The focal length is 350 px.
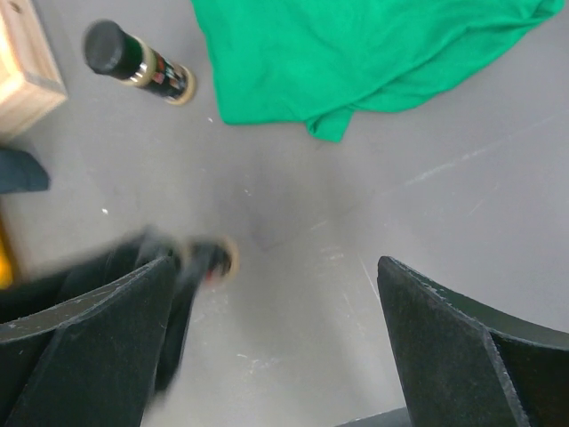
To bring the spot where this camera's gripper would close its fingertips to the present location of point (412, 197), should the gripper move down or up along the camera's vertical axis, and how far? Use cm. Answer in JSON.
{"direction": "up", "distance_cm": 3.6}

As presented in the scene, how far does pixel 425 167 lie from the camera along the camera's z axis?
297 millimetres

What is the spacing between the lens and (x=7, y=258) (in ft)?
1.468

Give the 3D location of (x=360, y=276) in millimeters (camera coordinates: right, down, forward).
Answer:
(69, 54, 318)

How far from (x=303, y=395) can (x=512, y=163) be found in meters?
0.280

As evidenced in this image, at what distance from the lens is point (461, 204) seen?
11.39 inches

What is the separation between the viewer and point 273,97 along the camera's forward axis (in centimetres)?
32.0

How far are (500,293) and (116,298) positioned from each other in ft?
0.962

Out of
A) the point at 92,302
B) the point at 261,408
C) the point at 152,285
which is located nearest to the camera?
the point at 92,302

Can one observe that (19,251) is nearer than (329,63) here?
No

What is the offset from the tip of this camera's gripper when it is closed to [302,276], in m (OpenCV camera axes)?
(0.021, 0.037, 0.186)

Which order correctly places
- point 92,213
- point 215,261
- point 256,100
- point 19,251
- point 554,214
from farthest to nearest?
point 19,251 → point 92,213 → point 256,100 → point 554,214 → point 215,261

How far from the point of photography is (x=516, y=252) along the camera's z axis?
278 mm

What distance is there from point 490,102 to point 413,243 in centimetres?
13.0

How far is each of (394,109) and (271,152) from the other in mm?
118

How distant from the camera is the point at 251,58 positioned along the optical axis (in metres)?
0.323

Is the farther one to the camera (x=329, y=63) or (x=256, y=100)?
(x=256, y=100)

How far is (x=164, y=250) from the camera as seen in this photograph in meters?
0.210

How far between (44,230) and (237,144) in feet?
0.931

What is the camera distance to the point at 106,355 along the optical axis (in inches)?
3.66

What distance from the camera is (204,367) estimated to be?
1.219 feet

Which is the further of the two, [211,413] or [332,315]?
[211,413]

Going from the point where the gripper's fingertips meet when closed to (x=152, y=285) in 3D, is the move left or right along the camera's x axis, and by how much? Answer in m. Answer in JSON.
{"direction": "left", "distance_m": 0.044}

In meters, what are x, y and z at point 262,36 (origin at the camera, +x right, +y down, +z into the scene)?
(-0.020, -0.162, 0.313)

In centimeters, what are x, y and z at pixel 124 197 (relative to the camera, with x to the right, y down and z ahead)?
(-18.2, -2.2, 39.5)

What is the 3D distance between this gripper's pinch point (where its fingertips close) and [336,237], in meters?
0.182

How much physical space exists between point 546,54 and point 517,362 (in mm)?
304
